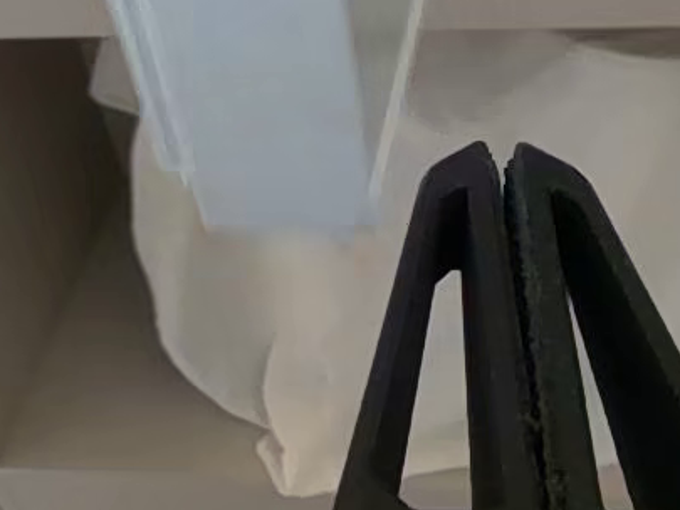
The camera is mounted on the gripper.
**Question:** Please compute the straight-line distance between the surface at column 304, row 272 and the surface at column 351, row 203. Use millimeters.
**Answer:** It's about 535 millimeters.

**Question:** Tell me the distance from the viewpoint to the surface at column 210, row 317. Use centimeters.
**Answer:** Maybe 80.7 centimeters.

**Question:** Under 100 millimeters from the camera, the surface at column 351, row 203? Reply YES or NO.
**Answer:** NO

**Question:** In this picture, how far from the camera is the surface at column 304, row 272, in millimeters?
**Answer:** Close to 765 millimeters.

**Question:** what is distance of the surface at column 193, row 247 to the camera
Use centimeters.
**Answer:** Close to 76.1 centimeters.

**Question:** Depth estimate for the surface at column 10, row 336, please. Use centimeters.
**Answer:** 87.9 centimeters.

